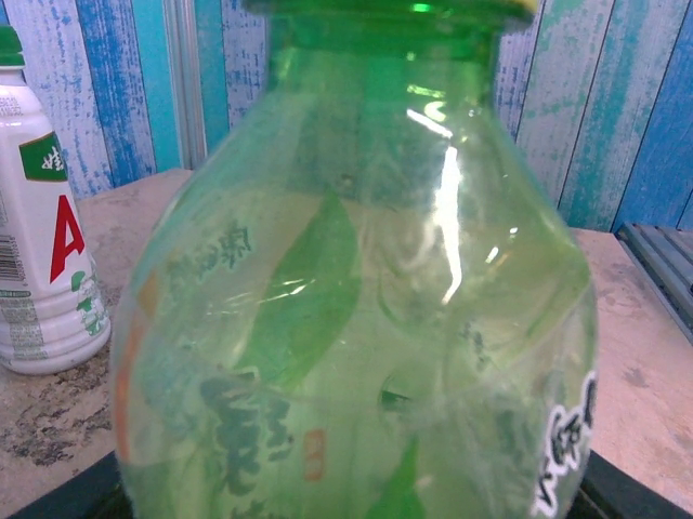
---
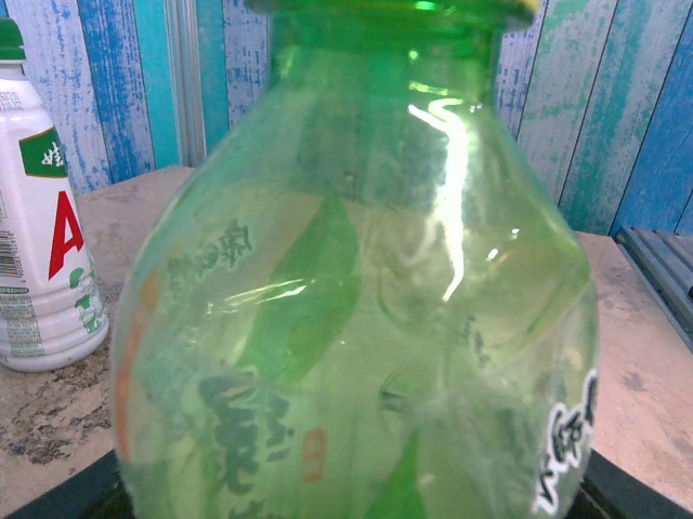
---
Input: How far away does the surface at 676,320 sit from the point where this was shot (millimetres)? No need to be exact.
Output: 387 mm
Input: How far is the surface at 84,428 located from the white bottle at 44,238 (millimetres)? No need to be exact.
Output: 110 mm
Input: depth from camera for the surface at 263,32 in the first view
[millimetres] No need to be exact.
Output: 674 mm
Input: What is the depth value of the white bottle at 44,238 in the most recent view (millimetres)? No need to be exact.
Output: 238 mm
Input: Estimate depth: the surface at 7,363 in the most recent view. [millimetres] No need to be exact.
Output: 262 mm
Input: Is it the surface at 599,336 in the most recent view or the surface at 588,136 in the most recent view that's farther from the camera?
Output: the surface at 588,136 in the most recent view
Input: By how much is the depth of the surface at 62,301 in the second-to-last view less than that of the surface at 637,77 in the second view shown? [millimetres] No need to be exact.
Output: 286 mm
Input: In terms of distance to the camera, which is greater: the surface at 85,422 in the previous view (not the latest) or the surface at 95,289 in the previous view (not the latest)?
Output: the surface at 95,289 in the previous view (not the latest)
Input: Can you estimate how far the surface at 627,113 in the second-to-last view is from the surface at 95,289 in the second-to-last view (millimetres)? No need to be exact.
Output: 651 mm
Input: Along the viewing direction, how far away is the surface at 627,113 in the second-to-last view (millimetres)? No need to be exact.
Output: 563 mm
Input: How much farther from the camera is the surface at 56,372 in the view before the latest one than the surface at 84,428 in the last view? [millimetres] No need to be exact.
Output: 39 mm
